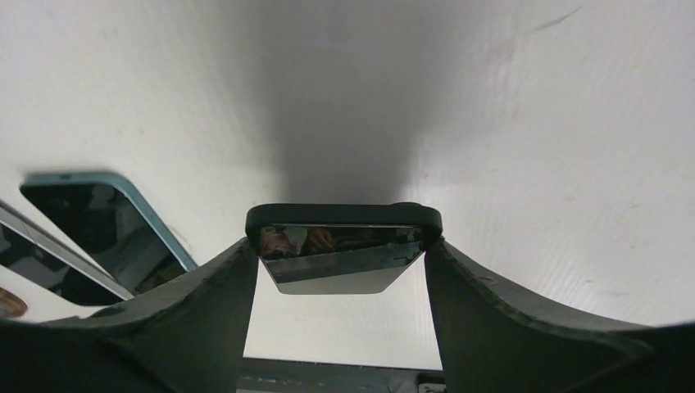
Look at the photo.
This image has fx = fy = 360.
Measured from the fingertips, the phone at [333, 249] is 6 millimetres away.
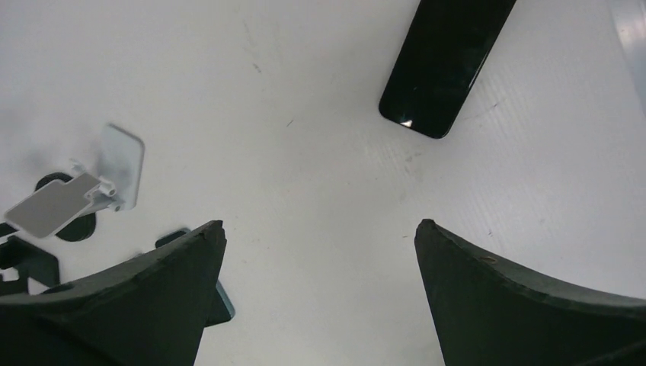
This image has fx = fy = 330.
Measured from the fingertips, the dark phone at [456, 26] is 233 millimetres away.
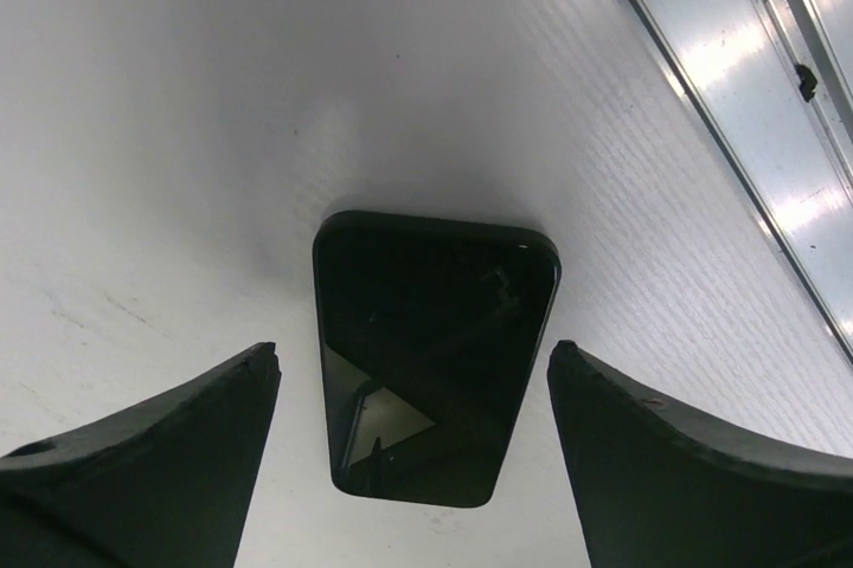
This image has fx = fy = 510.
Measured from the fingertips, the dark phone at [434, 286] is 20 millimetres away.
